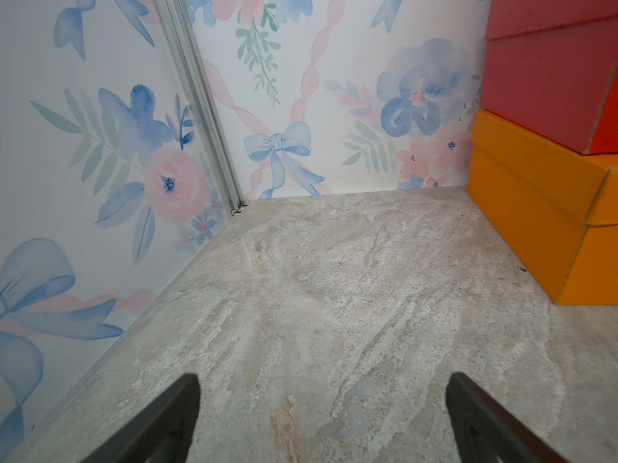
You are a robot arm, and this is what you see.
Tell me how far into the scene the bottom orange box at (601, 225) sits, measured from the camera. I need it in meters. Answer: 0.175 meters
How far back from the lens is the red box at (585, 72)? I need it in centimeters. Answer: 17.2 centimeters
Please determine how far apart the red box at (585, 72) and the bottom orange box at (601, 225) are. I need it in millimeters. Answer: 102 millimeters
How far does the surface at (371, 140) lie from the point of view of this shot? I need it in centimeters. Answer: 47.9 centimeters
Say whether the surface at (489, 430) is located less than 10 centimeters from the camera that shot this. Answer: yep
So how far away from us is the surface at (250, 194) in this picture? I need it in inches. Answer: 23.3 inches
